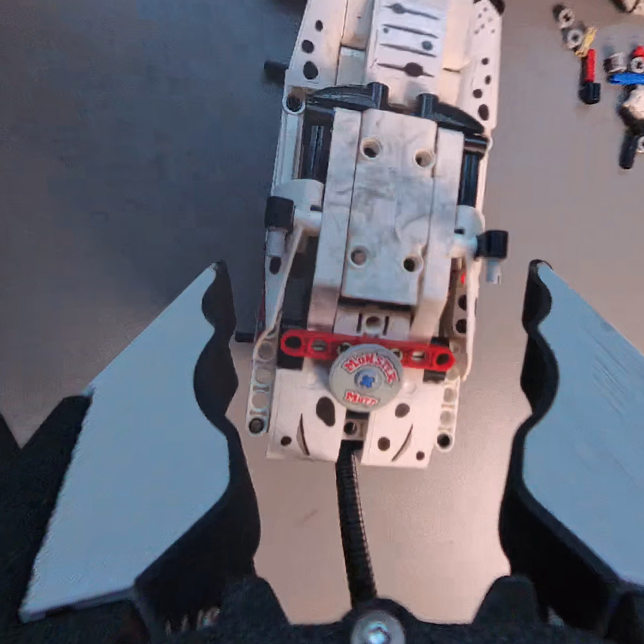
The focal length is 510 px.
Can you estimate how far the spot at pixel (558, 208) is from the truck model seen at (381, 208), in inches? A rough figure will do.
5 in
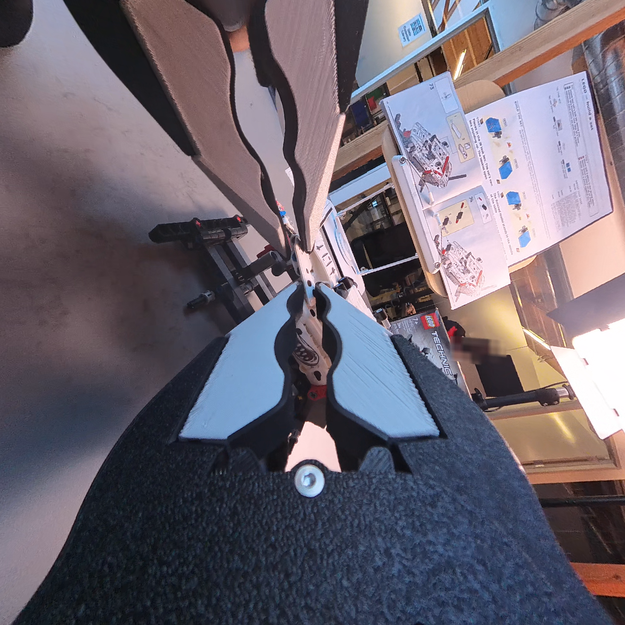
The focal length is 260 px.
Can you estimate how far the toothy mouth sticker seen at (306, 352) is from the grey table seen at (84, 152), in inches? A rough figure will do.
6 in
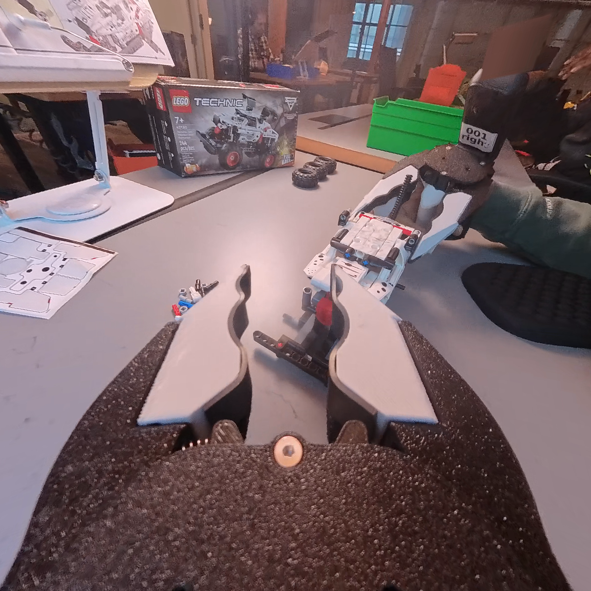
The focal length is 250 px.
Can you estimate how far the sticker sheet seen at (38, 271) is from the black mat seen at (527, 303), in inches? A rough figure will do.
21 in
